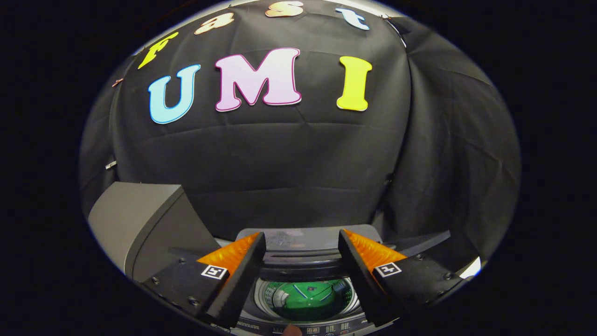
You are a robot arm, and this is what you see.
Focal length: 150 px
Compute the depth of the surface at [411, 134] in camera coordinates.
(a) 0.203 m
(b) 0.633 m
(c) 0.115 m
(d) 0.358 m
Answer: b
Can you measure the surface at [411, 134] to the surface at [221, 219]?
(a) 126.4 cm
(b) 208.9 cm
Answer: a
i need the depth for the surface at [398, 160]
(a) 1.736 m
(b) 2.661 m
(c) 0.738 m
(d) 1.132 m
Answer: c
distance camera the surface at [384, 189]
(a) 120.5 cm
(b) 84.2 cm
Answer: b
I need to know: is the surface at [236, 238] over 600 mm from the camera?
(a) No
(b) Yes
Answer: b
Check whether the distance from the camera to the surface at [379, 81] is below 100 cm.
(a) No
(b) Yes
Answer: b
